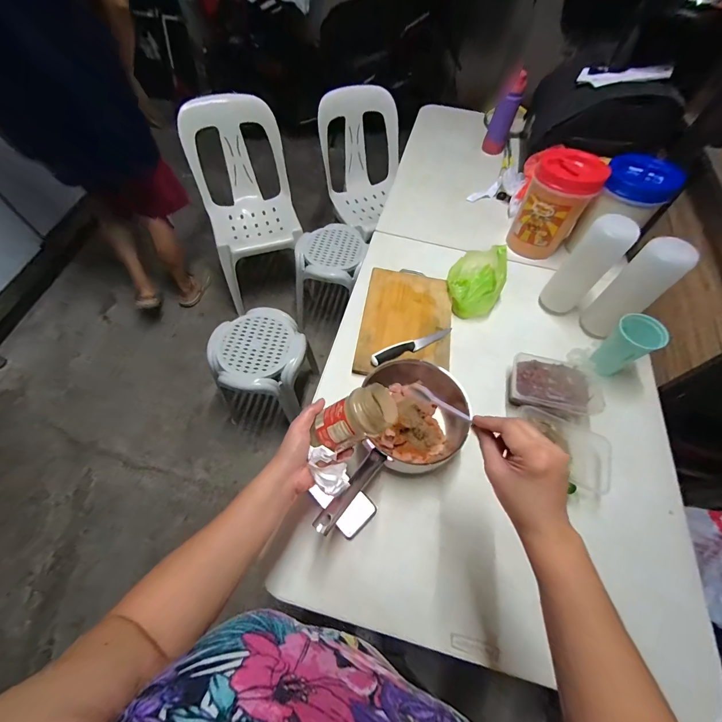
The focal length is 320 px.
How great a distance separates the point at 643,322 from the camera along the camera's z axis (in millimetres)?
633

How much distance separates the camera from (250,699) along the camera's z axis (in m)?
0.203

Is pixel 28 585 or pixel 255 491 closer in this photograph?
pixel 255 491

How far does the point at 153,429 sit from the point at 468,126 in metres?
1.773

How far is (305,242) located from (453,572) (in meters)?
1.189

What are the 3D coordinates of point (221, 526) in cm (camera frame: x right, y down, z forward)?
(-16.1, 19.0, 37.0)

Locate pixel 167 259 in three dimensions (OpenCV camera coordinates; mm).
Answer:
(-868, -454, 1441)

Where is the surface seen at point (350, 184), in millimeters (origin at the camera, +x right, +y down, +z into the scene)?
(-50, -837, 1526)

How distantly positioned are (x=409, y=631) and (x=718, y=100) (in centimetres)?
132.2

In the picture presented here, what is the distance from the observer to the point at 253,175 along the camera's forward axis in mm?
1392

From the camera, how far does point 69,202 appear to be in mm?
1480

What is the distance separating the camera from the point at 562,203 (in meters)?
0.781

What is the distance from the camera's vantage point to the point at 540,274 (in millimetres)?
944

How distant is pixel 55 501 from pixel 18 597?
32.5cm

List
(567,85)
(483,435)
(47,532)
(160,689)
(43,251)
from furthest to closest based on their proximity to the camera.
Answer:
(43,251) > (47,532) > (567,85) > (483,435) > (160,689)

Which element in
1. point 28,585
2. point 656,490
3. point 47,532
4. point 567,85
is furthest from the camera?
point 47,532

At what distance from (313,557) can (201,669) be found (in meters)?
0.347

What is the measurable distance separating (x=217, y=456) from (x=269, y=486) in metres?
1.008

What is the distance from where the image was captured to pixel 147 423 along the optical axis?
1.378m

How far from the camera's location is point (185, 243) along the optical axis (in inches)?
57.74

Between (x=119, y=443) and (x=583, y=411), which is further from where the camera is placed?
(x=119, y=443)

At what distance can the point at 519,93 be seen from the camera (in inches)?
40.61

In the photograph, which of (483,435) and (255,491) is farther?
(255,491)
